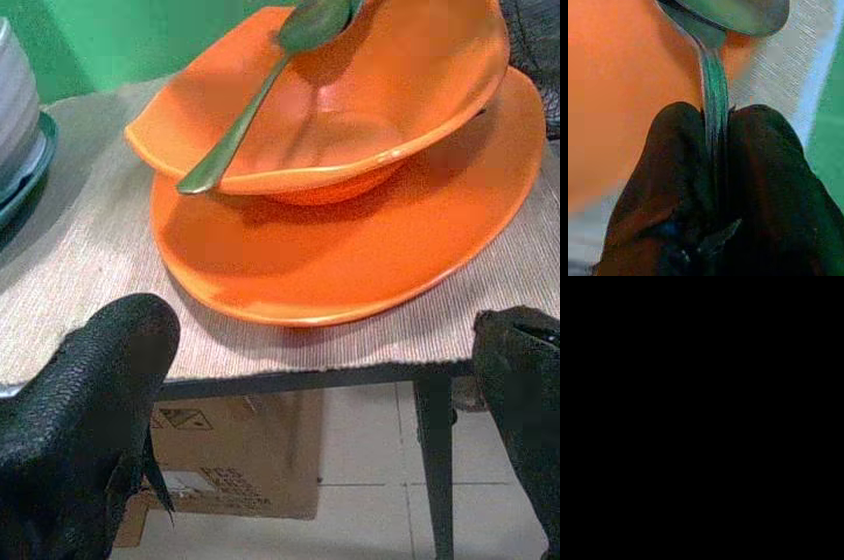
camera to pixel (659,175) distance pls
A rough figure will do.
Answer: About 7 cm.
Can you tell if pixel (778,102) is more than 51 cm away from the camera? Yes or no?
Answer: No.
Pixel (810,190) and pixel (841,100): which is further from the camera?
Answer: Pixel (841,100).
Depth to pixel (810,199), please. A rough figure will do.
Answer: About 7 cm.
